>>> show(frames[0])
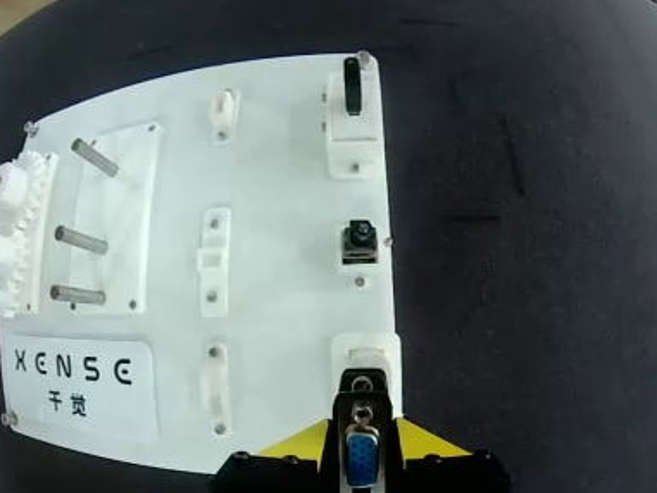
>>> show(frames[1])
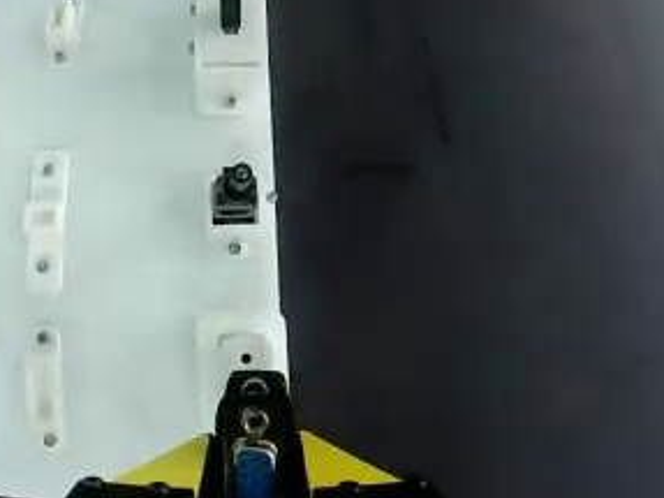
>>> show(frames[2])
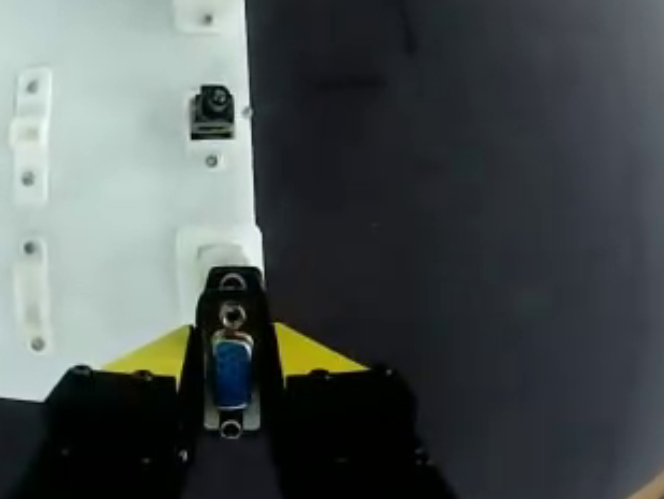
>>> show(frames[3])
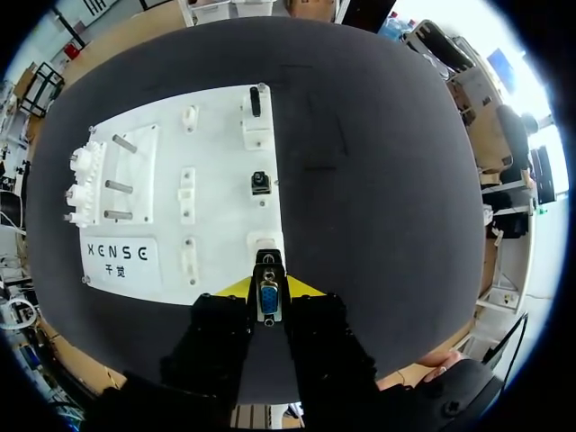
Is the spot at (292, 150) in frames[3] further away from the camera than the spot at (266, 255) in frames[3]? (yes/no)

yes

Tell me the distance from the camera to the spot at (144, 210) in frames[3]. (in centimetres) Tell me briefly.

17 centimetres.

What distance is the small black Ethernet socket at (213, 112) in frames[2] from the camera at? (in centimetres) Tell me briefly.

That's 15 centimetres.

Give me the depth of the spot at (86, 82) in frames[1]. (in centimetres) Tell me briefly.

It's 19 centimetres away.

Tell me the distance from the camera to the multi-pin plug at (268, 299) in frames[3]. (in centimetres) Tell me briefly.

About 10 centimetres.

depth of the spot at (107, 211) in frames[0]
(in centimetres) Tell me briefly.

Around 20 centimetres.

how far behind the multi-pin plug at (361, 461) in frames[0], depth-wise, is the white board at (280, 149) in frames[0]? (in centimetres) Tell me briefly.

It's 11 centimetres farther away.

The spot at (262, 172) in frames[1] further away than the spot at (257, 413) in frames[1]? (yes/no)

yes

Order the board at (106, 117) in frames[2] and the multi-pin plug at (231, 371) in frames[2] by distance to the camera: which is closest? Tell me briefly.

It looks like the multi-pin plug is nearer.

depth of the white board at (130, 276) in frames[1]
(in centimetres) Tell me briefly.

Around 18 centimetres.

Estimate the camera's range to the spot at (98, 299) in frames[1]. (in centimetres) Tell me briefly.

The depth is 18 centimetres.

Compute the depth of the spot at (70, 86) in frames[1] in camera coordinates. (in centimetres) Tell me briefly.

18 centimetres, roughly.

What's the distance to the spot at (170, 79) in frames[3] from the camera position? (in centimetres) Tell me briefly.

20 centimetres.

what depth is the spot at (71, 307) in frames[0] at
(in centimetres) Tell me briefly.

The depth is 19 centimetres.

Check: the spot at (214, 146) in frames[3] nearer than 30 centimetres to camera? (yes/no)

yes

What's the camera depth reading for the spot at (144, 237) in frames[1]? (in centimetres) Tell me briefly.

Depth: 18 centimetres.

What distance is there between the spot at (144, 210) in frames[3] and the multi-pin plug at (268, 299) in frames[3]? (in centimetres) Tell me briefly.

It's about 17 centimetres.

